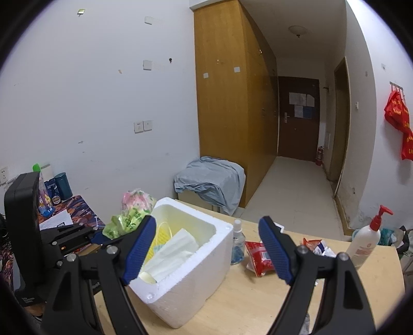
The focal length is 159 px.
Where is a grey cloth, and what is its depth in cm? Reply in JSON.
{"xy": [212, 180], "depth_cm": 137.5}
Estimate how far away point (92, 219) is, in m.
0.495
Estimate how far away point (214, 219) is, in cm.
26.4
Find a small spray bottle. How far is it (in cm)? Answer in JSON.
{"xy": [238, 242], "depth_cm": 31.4}
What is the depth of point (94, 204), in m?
0.874
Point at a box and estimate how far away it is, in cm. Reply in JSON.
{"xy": [186, 283], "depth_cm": 16.5}
